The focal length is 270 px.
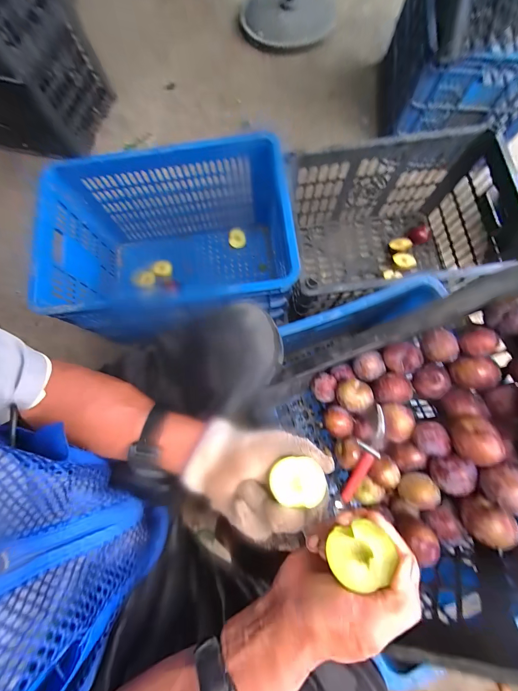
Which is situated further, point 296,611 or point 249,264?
point 249,264

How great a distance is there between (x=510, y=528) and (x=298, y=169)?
768 millimetres

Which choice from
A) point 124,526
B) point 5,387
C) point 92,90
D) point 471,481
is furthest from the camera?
point 92,90

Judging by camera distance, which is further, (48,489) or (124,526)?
(124,526)

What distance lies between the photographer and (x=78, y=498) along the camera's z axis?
0.236 m

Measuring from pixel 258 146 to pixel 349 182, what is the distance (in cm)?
28.4

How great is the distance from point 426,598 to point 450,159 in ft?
3.031

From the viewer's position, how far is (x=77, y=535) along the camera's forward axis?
0.225 metres

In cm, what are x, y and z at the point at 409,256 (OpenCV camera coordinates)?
(44.6, -26.5, 81.1)

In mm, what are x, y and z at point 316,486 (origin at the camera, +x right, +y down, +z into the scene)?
(56, 138, 270)

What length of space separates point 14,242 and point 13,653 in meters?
0.999

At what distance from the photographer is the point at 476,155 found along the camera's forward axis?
2.321 feet

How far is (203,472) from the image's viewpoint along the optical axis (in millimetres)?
286

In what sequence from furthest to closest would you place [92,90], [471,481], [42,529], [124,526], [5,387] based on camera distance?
[92,90]
[471,481]
[124,526]
[5,387]
[42,529]

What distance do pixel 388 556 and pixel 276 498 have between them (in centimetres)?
9.9

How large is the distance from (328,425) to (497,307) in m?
0.319

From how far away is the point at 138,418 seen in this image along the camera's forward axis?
295 millimetres

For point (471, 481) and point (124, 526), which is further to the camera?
point (471, 481)

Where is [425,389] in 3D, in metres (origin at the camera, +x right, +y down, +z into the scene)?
(0.289, 0.076, 0.482)

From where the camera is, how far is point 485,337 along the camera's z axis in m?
0.430

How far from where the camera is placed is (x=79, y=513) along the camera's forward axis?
9.23 inches

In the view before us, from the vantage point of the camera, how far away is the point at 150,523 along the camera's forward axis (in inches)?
13.66

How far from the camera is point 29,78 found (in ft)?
2.139
